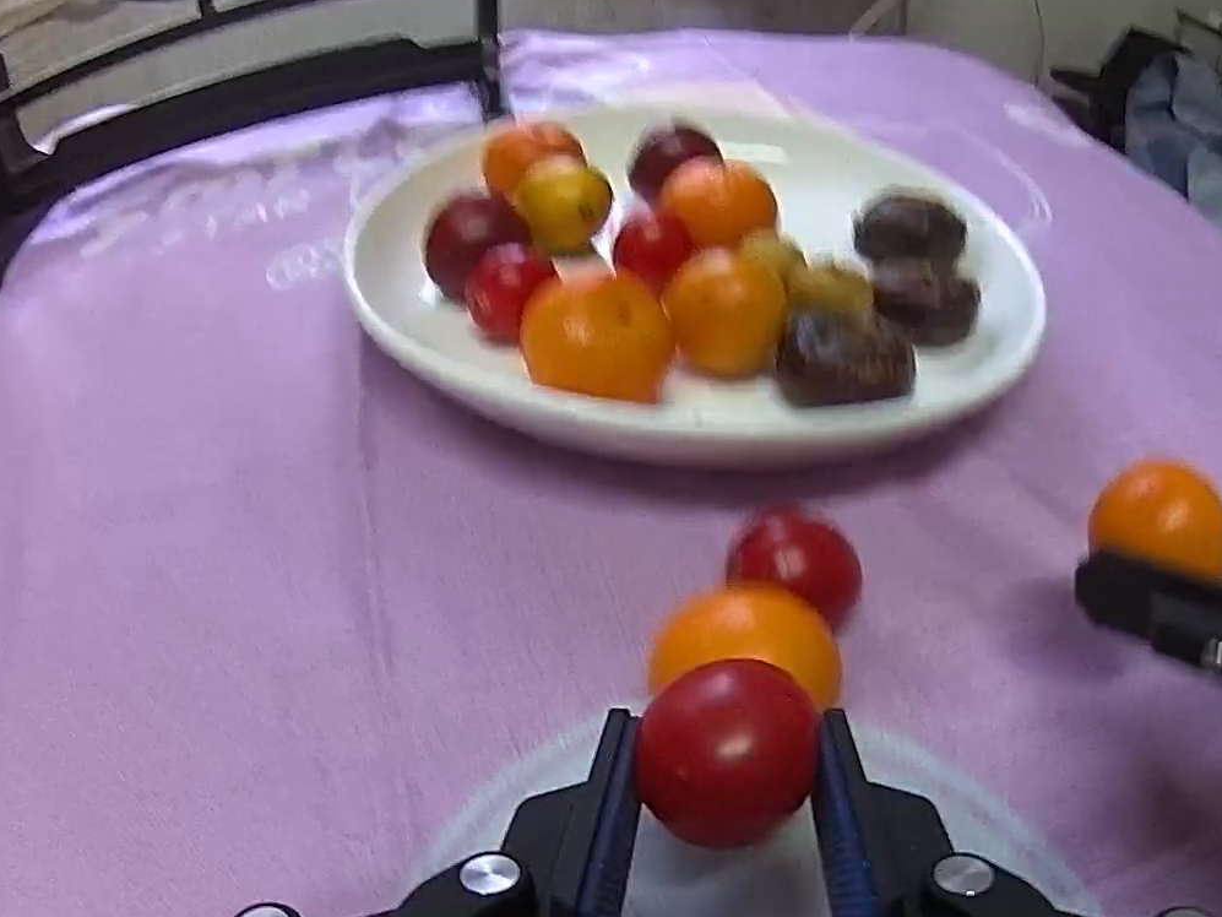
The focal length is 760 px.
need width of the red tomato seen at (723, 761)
2.7 centimeters

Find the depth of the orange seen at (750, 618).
14.5 centimeters

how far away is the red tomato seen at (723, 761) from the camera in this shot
10.4 centimeters

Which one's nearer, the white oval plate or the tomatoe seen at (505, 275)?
the tomatoe

